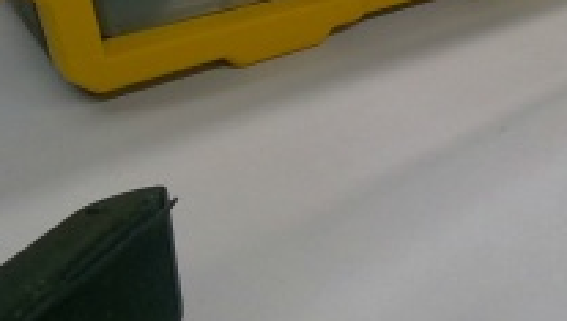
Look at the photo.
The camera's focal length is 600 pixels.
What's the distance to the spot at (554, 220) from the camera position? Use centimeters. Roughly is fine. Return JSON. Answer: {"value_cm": 22}
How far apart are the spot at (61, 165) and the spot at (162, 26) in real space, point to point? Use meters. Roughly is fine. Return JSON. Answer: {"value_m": 0.08}
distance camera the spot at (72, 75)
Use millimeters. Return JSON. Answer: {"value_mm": 263}
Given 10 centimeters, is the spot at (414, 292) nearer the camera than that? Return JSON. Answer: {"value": false}
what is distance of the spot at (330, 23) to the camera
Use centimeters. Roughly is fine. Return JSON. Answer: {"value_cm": 32}
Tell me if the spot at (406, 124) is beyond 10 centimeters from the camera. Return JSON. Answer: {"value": true}
